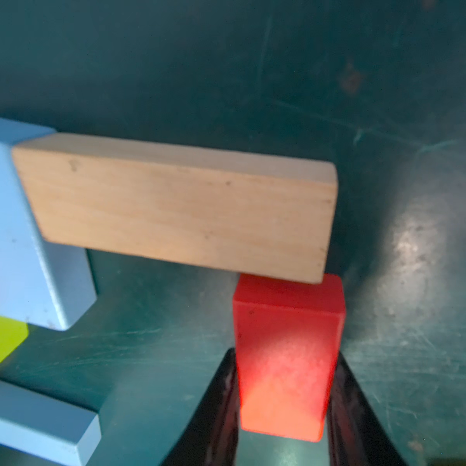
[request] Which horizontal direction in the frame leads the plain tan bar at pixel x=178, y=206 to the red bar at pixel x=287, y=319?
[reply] right
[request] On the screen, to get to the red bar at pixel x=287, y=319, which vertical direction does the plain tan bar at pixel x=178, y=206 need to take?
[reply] down
